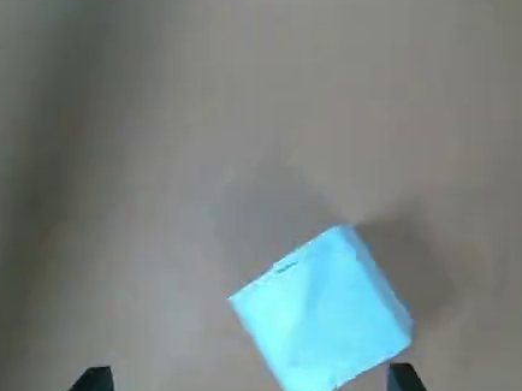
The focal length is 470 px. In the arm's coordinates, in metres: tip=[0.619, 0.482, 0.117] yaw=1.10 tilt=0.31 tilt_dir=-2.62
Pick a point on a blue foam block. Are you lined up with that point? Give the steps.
Blue foam block: pixel (324, 314)
Where the gripper would land: (293, 333)
Gap right in the picture ≈ 0.014 m
Gap up in the picture ≈ 0.009 m
Picture right, in the arm's axes = (cos(yaw), sin(yaw)) = (cos(1.10), sin(1.10)) = (0.454, 0.891)
Picture up, in the arm's axes = (-sin(yaw), cos(yaw)) = (-0.891, 0.454)
Move = gap right × picture right + gap up × picture up = 0.014 × (0.454, 0.891) + 0.009 × (-0.891, 0.454) = (-0.002, 0.017) m
Target = tip + move = (0.619, 0.482) + (-0.002, 0.017) = (0.617, 0.499) m
Length of the move = √((-0.002)² + 0.017²) = 0.017 m
Lined up (within 0.02 m)? 0.017 < 0.02, so yes
